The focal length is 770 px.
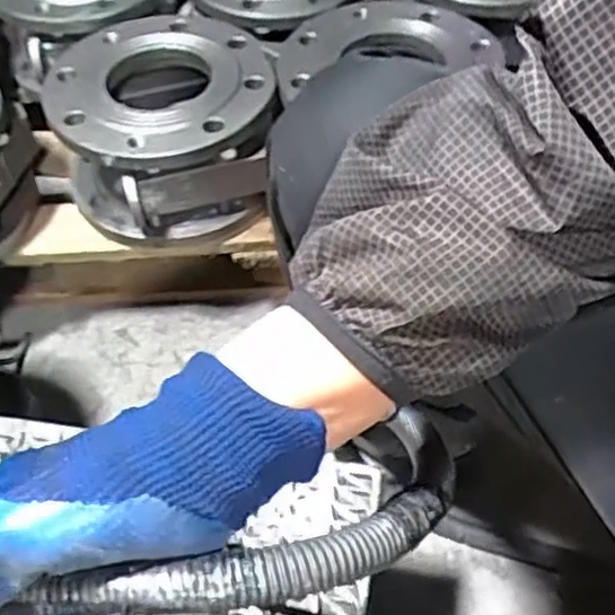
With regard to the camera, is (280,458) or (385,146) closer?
(280,458)

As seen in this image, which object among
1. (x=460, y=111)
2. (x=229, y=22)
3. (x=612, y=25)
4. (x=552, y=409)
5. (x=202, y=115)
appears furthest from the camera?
(x=229, y=22)

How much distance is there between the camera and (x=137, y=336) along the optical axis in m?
0.855

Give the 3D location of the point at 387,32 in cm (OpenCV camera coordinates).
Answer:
(7.8, -26.9, 77.3)

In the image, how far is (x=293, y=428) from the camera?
27.7cm

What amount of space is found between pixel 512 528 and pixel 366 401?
1.545 feet

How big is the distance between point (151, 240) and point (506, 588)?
17.90 inches

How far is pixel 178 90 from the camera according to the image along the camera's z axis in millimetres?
834

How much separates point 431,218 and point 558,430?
0.483 ft

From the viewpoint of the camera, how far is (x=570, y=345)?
1.146 ft

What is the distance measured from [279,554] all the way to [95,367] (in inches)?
22.96

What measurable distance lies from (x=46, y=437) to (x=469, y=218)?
15.35 inches

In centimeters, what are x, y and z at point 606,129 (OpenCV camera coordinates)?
(10.3, -6.1, 27.3)

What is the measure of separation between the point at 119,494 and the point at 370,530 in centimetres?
10.7

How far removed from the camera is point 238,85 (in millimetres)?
720

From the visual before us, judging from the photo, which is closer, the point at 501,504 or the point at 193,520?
the point at 193,520

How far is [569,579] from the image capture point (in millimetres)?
681

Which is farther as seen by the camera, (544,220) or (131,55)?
(131,55)

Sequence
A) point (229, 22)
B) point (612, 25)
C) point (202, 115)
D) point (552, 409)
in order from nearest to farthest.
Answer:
1. point (612, 25)
2. point (552, 409)
3. point (202, 115)
4. point (229, 22)

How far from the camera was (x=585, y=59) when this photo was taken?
0.873 feet

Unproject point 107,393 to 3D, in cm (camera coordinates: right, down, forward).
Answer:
(-21.1, 9.1, 81.0)

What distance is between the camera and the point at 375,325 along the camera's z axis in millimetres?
274

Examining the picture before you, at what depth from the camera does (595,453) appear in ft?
1.209
